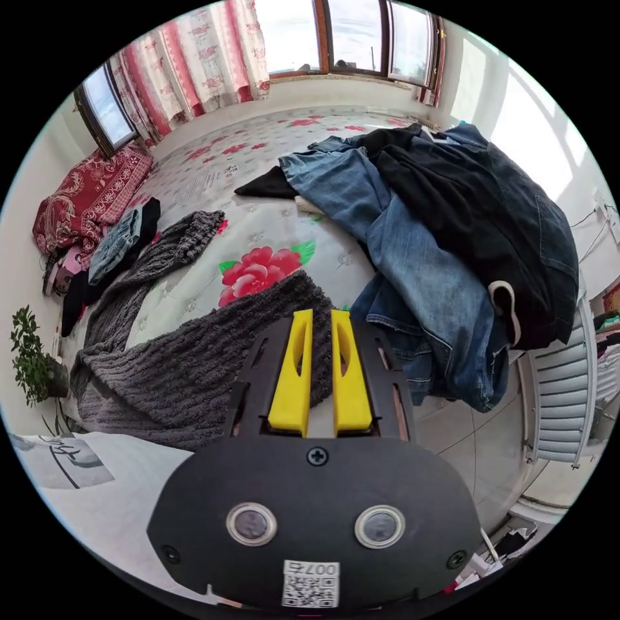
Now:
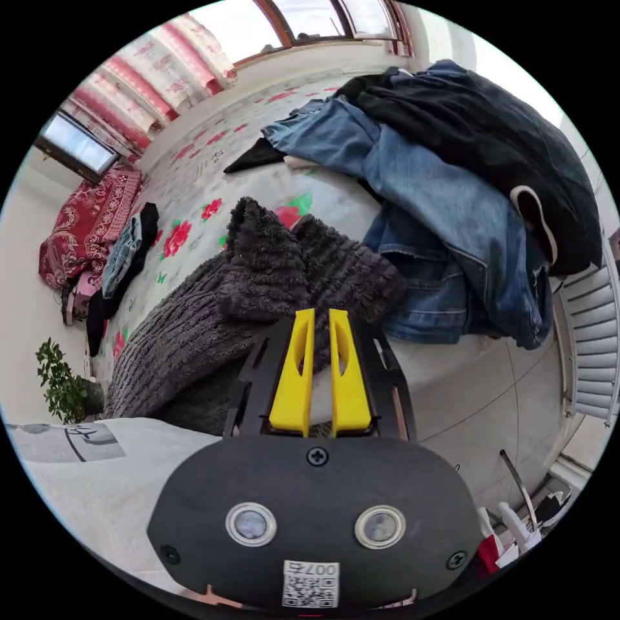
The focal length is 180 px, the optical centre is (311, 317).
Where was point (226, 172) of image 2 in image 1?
[237, 192]
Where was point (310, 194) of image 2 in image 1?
[314, 243]
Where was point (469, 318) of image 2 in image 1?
[432, 384]
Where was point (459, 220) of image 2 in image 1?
[438, 307]
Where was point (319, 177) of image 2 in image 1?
[324, 226]
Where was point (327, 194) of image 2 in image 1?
[328, 247]
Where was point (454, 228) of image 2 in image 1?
[432, 314]
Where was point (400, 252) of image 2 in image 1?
[384, 323]
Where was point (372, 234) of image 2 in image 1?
[362, 299]
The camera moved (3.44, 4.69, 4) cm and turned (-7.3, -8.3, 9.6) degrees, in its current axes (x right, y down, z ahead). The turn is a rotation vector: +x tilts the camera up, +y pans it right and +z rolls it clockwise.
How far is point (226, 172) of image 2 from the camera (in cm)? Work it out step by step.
Same point in image 1: (237, 192)
Lens distortion: too large to triangulate
Depth ≈ 51.0 cm
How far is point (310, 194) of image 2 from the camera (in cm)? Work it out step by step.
Same point in image 1: (314, 243)
Lens distortion: too large to triangulate
Depth ≈ 38.6 cm
